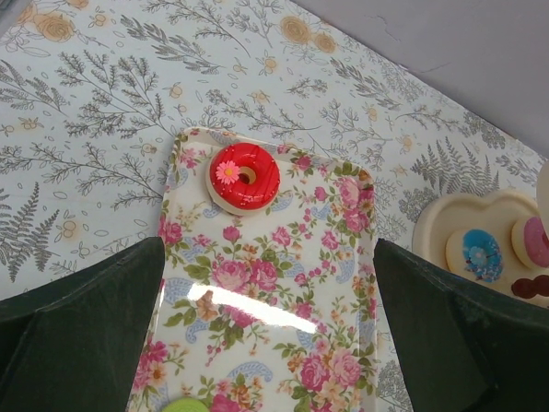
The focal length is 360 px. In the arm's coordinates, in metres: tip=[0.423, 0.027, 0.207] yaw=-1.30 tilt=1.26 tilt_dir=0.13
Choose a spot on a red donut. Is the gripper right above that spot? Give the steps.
Red donut: pixel (244, 173)
Going straight down, the gripper lands at: (190, 293)
Offset right in the image ~ 0.034 m
Offset up in the image ~ 0.104 m
Image right, in the arm's axes = (cos(yaw), sin(yaw)) = (cos(-1.30), sin(-1.30)) = (0.267, -0.964)
Image up, in the arm's axes = (-sin(yaw), cos(yaw)) = (0.964, 0.267)
Move = offset right * image right + offset up * image up = 0.034 * (0.267, -0.964) + 0.104 * (0.964, 0.267) = (0.109, -0.005) m
Target = tip + move = (0.423, 0.027) + (0.109, -0.005) = (0.532, 0.022) m
Distance to move = sqrt(0.109**2 + (-0.005)**2) = 0.109 m
Lined up (within 0.02 m)? 0.109 >= 0.02, so no
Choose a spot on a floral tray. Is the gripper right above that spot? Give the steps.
Floral tray: pixel (262, 334)
Going straight down, the gripper lands at: (190, 293)
Offset right in the image ~ 0.066 m
Offset up in the image ~ -0.032 m
Image right, in the arm's axes = (cos(yaw), sin(yaw)) = (cos(-1.30), sin(-1.30)) = (0.267, -0.964)
Image up, in the arm's axes = (-sin(yaw), cos(yaw)) = (0.964, 0.267)
Move = offset right * image right + offset up * image up = 0.066 * (0.267, -0.964) + (-0.032) * (0.964, 0.267) = (-0.013, -0.072) m
Target = tip + move = (0.423, 0.027) + (-0.013, -0.072) = (0.410, -0.045) m
Distance to move = sqrt((-0.013)**2 + (-0.072)**2) = 0.073 m
Lined up (within 0.02 m)? 0.073 >= 0.02, so no
